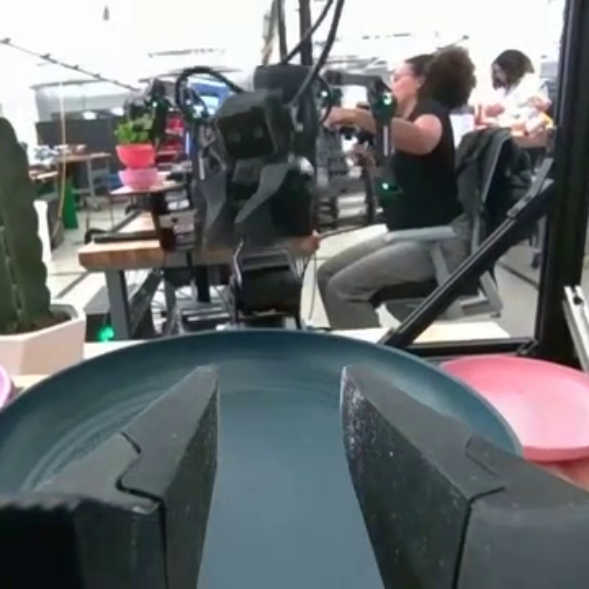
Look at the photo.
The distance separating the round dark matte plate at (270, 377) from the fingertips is 0.161 m.
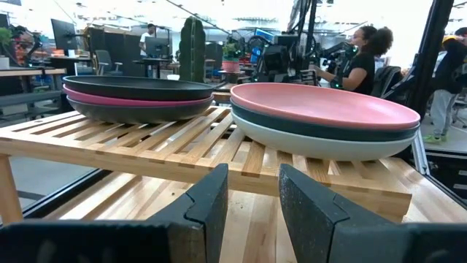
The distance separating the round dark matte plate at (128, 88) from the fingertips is 0.175 m.
